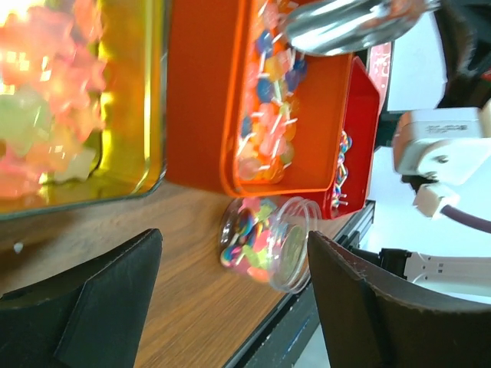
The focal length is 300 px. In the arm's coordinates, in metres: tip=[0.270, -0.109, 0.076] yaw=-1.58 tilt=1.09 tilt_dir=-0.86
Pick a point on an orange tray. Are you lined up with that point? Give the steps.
Orange tray: pixel (209, 38)
Spot straight below the gripper: (142, 210)
Gap right in the image ≈ 0.026 m
Gap up in the image ≈ 0.101 m
Image right, in the arm's axes = (cos(yaw), sin(yaw)) = (cos(-1.58), sin(-1.58)) = (-0.009, -1.000)
Image up, in the arm's axes = (-sin(yaw), cos(yaw)) = (1.000, -0.009)
Move = gap right × image right + gap up × image up = 0.026 × (-0.009, -1.000) + 0.101 × (1.000, -0.009) = (0.101, -0.027) m
New position = tip + move = (0.270, -0.109) + (0.101, -0.027) = (0.371, -0.136) m
Length of the move = √(0.101² + (-0.027)²) = 0.105 m
Lined up (within 0.02 m)? 0.105 ≥ 0.02, so no
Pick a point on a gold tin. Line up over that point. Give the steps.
Gold tin: pixel (128, 164)
Spot straight below the gripper: (142, 210)
Gap right in the image ≈ -0.028 m
Gap up in the image ≈ 0.036 m
Image right, in the arm's axes = (cos(yaw), sin(yaw)) = (cos(-1.58), sin(-1.58)) = (-0.009, -1.000)
Image up, in the arm's axes = (-sin(yaw), cos(yaw)) = (1.000, -0.009)
Move = gap right × image right + gap up × image up = -0.028 × (-0.009, -1.000) + 0.036 × (1.000, -0.009) = (0.036, 0.028) m
New position = tip + move = (0.270, -0.109) + (0.036, 0.028) = (0.306, -0.081) m
Length of the move = √(0.036² + 0.028²) = 0.046 m
Already lined up (within 0.02 m)? 0.046 ≥ 0.02, so no
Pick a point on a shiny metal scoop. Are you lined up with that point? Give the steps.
Shiny metal scoop: pixel (321, 28)
Spot straight below the gripper: (142, 210)
Gap right in the image ≈ 0.166 m
Gap up in the image ≈ 0.138 m
Image right, in the arm's axes = (cos(yaw), sin(yaw)) = (cos(-1.58), sin(-1.58)) = (-0.009, -1.000)
Image up, in the arm's axes = (-sin(yaw), cos(yaw)) = (1.000, -0.009)
Move = gap right × image right + gap up × image up = 0.166 × (-0.009, -1.000) + 0.138 × (1.000, -0.009) = (0.137, -0.167) m
New position = tip + move = (0.270, -0.109) + (0.137, -0.167) = (0.407, -0.276) m
Length of the move = √(0.137² + (-0.167)²) = 0.216 m
Lined up (within 0.02 m)? 0.216 ≥ 0.02, so no
